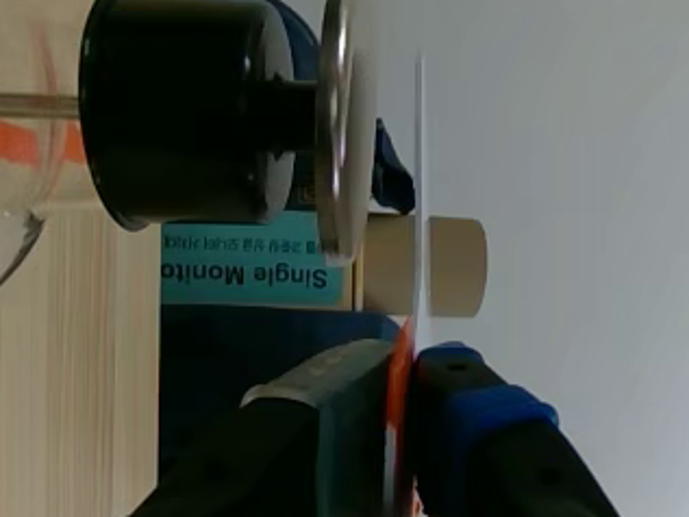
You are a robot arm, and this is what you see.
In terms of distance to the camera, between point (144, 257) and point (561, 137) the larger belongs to point (561, 137).
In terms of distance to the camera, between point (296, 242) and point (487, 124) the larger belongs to point (487, 124).
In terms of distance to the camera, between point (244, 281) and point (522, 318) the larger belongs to point (522, 318).
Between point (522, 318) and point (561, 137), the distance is 29.8 centimeters.
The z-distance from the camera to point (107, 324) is 45.3 centimeters.
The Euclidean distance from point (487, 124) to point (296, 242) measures 52.3 centimeters.
